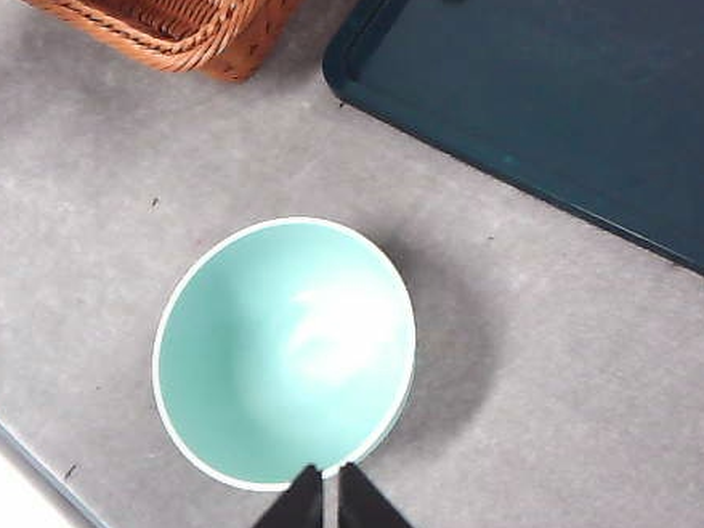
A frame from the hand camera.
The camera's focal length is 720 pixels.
how much do we shift the wrist sideways to center the fingers on the dark tray at <602, 82>
Right by 0.132 m.
Question for the scene: gripper goes 0.6 m ahead in its facing direction — is the dark tray at <602, 82> still beyond it? Yes or no?
No.
in my own camera frame should I move up or down so I'm pointing straight at the dark tray at <602, 82>
Up.
